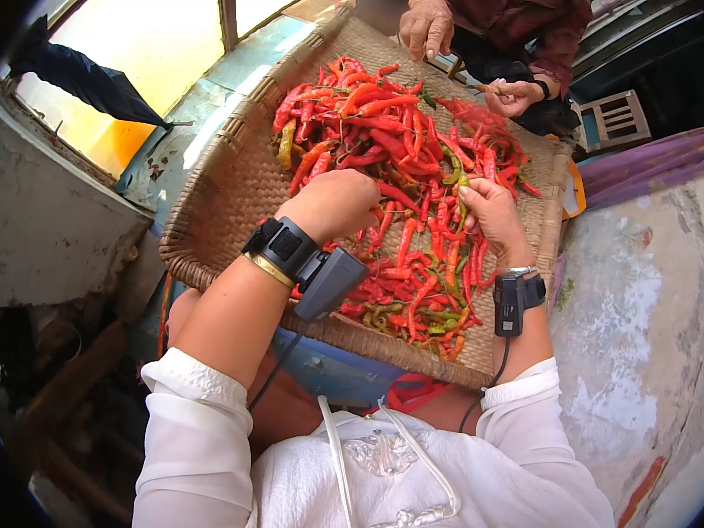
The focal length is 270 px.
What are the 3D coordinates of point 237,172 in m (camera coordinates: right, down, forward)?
(-0.151, -0.117, 0.318)

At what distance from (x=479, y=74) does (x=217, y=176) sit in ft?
2.42

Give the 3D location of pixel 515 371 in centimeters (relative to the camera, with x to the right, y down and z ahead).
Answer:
(19.8, 13.5, 27.1)

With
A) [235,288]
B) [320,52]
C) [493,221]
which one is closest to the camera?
[235,288]

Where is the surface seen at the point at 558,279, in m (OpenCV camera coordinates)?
(0.655, 0.055, 0.680)

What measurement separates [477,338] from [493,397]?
168mm

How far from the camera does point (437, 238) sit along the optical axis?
0.43m

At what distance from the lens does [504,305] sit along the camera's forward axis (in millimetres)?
251

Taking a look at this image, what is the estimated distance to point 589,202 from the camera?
0.63 m

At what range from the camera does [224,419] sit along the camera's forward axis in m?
0.17

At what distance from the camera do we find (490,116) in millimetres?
459

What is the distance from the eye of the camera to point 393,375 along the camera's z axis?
0.74m

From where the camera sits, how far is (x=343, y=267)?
21.9cm

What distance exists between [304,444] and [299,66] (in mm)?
514

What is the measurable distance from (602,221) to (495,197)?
71.9 centimetres

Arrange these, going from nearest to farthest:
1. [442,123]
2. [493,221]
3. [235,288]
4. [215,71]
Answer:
[235,288], [493,221], [442,123], [215,71]

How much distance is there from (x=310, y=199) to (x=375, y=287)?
202mm

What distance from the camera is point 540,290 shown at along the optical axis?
0.26m

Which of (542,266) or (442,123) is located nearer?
(542,266)

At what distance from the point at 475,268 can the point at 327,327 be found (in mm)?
310

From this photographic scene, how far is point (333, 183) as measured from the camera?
254mm

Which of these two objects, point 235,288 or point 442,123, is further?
point 442,123

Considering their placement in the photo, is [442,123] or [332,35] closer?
[332,35]
